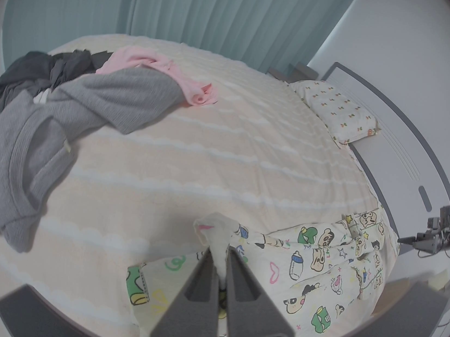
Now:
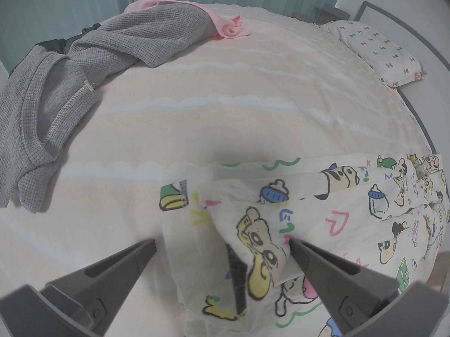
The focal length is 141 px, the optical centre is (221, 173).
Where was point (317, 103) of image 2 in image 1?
[252, 187]
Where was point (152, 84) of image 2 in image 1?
[121, 155]
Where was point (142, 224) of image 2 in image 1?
[110, 278]
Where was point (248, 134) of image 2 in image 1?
[187, 220]
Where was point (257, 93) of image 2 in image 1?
[202, 181]
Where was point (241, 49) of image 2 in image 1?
[202, 124]
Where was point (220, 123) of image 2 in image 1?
[168, 209]
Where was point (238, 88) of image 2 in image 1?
[188, 174]
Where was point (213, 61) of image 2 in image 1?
[174, 138]
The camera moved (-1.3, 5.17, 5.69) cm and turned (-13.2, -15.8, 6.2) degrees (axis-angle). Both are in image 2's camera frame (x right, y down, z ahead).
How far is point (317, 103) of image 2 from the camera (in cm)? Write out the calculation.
Match in image 1: (252, 187)
Lens distortion: too large to triangulate
Depth by eye ~ 14.5 cm
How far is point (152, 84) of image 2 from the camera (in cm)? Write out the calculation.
Match in image 1: (121, 155)
Lens distortion: too large to triangulate
Depth by eye ~ 14.1 cm
